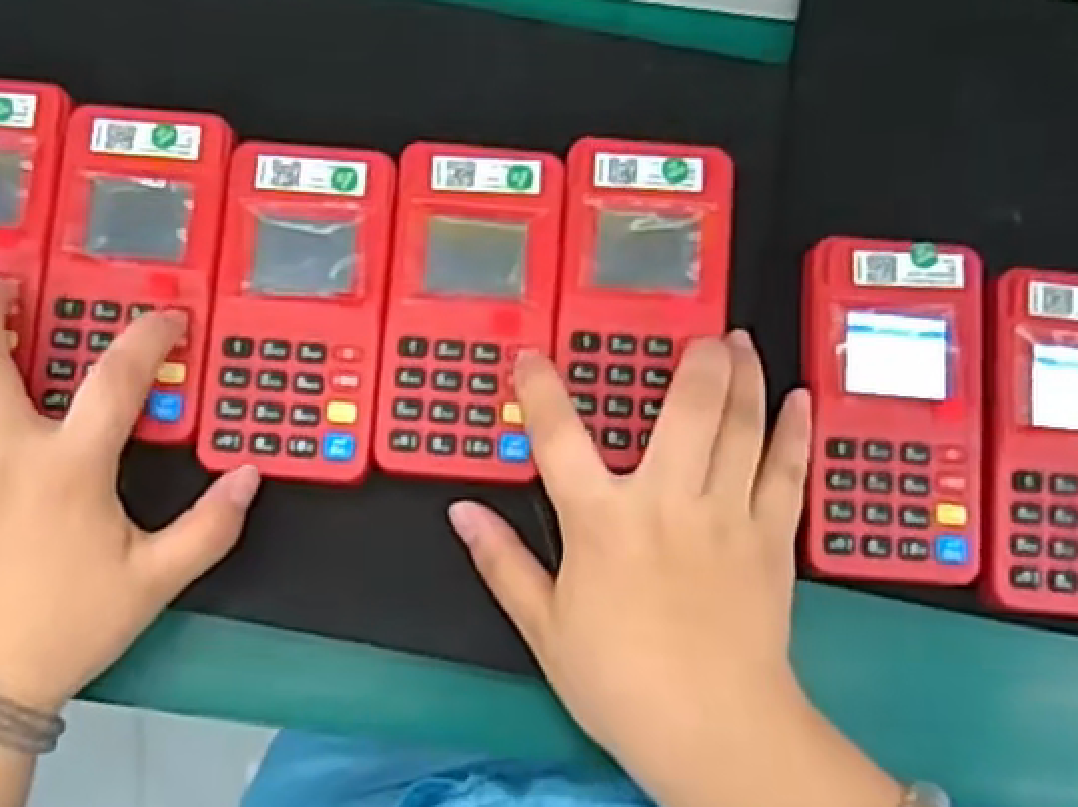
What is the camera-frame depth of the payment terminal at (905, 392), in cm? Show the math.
Edges: (894, 243), (892, 583)
Physical span across the line of sight ≈ 12.2 cm
Span in the image = √((894 - 892)² + (583 - 243)²) = 340 px
Focal length ≈ 1220 px
Distance = focal length · physical span / span in the image = 1220 · 12.2 / 340 = 43.8 cm
